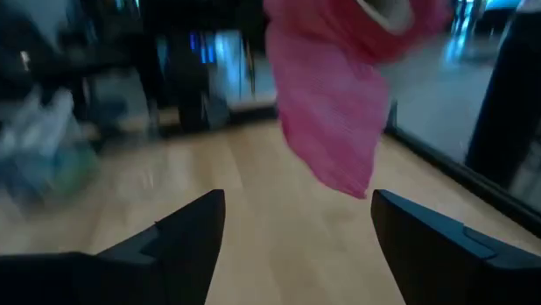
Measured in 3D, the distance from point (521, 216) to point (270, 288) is 31.6 cm.
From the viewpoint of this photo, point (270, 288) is 29.7 cm away.
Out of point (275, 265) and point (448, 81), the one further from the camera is point (448, 81).
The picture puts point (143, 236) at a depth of 6.8 cm.
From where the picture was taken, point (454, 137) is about 215.2 cm away.
